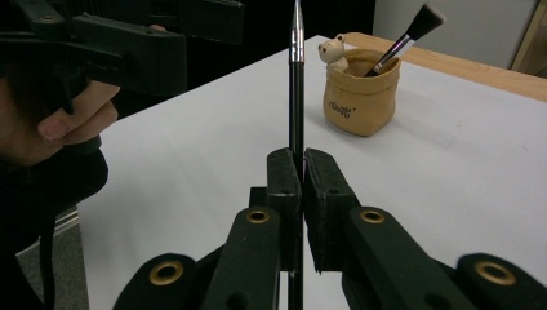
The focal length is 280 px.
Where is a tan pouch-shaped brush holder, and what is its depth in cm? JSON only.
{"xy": [358, 97], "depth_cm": 29.6}
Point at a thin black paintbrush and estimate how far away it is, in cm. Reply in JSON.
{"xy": [430, 18], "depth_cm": 26.0}
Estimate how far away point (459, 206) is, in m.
0.24
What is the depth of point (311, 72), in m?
0.47
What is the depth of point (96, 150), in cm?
18.1
